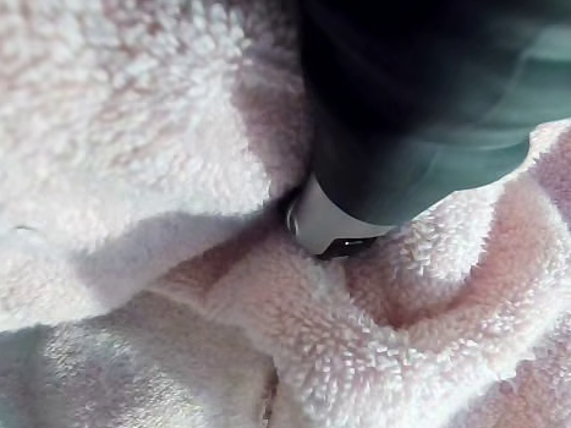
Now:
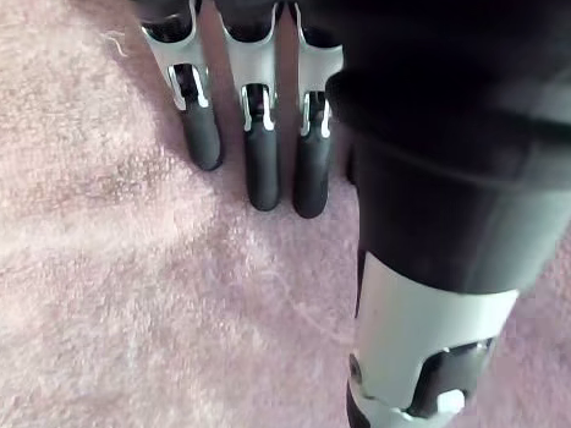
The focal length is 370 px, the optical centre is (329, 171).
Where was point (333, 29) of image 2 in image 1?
on the gripper
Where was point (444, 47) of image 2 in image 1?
on the gripper
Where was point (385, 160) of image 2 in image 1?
on the gripper
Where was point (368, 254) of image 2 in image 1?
on the gripper
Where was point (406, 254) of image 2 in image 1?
on the gripper
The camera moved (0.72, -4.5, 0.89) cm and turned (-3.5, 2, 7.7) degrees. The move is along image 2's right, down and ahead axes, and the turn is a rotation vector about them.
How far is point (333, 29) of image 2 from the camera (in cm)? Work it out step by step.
In image 1: it moves with the camera, so can't triangulate
Depth by eye ~ 6.3 cm
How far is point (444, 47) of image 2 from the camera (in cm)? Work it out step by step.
In image 1: it moves with the camera, so can't triangulate
Depth by eye ~ 5.0 cm
